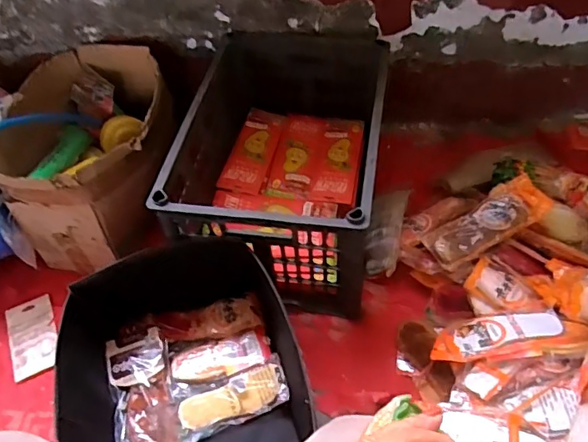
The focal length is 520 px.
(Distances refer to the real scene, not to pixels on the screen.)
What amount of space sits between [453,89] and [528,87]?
0.599 ft

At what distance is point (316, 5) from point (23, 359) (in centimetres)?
88.0

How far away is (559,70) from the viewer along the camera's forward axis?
1.208 metres

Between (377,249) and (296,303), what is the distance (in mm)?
188

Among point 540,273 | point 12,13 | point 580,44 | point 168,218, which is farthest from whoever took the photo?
point 580,44

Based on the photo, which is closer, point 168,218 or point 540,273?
point 168,218

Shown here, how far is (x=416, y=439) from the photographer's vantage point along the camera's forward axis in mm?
254

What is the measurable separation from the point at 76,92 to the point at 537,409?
3.396ft

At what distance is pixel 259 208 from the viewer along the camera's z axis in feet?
3.398

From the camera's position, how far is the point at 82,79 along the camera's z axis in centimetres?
109.2

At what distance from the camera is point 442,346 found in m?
0.844

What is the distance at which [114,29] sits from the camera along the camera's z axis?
105.9 centimetres

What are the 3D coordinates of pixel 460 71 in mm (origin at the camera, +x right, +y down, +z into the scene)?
(385, -346, 1199)

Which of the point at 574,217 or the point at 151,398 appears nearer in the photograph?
the point at 151,398

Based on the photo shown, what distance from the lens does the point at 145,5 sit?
3.362 feet

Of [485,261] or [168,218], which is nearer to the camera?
[168,218]

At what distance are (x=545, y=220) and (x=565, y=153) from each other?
0.393 metres

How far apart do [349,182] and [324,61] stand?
29.0 cm

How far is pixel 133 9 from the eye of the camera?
1028 millimetres

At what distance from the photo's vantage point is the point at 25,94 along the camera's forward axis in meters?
0.972

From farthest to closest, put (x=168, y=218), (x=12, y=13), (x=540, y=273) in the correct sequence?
(x=12, y=13)
(x=540, y=273)
(x=168, y=218)

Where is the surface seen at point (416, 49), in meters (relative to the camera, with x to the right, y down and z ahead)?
(0.270, -0.376, 1.139)

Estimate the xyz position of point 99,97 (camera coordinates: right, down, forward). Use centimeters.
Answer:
(-40.3, -25.7, 107.4)
